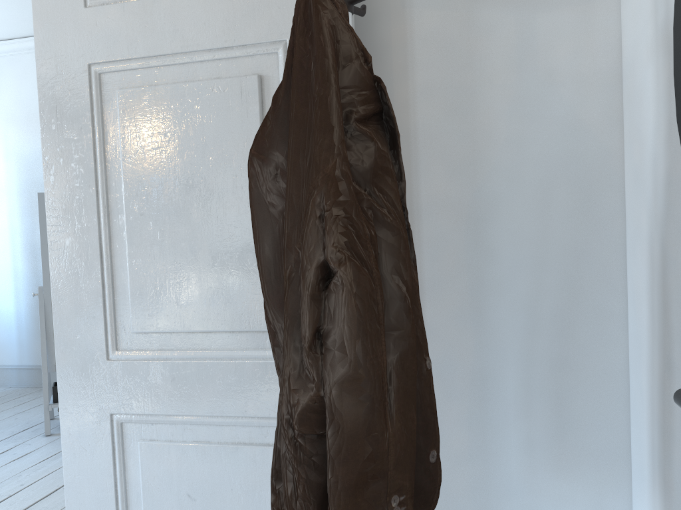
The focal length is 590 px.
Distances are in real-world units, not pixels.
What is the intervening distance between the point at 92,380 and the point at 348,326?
79 centimetres

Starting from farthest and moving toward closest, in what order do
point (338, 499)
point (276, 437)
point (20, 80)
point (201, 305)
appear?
point (20, 80)
point (201, 305)
point (276, 437)
point (338, 499)

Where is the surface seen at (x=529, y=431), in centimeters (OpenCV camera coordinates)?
(36, 32, 113)

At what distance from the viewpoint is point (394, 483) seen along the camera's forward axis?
697 millimetres

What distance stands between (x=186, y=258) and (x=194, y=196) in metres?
0.12

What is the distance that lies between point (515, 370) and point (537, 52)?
0.60m

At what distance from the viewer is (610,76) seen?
1.06 metres

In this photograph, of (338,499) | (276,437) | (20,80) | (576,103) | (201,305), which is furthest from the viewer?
(20,80)

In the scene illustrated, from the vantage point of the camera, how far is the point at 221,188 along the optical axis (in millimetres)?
1145

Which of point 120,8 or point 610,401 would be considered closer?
point 610,401

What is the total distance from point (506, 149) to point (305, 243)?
1.94 ft

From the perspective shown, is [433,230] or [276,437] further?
[433,230]

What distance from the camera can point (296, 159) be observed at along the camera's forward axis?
2.40ft

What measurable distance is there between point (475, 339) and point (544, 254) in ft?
0.68

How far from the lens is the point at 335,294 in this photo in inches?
26.1

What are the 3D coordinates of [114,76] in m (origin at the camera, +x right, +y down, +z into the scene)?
(-0.46, -0.38, 1.19)

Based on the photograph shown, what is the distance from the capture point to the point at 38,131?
4.78 m

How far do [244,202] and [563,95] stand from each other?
626 mm

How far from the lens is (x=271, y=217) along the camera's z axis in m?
0.82

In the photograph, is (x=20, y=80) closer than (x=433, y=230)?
No

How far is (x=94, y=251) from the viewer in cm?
121

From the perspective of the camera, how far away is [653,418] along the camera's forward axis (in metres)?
0.95

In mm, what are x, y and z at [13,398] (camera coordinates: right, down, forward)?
(-2518, 1021, 4542)
